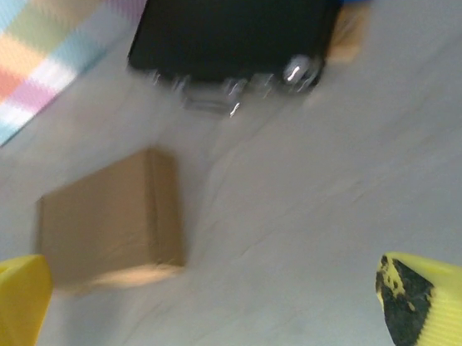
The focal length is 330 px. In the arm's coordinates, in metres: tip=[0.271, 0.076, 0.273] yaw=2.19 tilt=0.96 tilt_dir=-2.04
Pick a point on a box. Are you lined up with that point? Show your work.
Box: at (107, 217)
Spot straight below the gripper: (372, 267)
Gap right in the image ~ -0.314 m
Gap up in the image ~ 0.068 m
Image right, in the arm's axes = (cos(yaw), sin(yaw)) = (cos(2.19), sin(2.19)) = (-0.580, 0.814)
Image up, in the arm's axes = (-sin(yaw), cos(yaw)) = (-0.814, -0.580)
Move = gap right * image right + gap up * image up = -0.314 * (-0.580, 0.814) + 0.068 * (-0.814, -0.580) = (0.127, -0.295) m
New position = tip + move = (0.271, 0.076) + (0.127, -0.295) = (0.398, -0.219) m
Distance to move = sqrt(0.127**2 + (-0.295)**2) = 0.321 m
Lined up (within 0.02 m)? 0.321 >= 0.02, so no
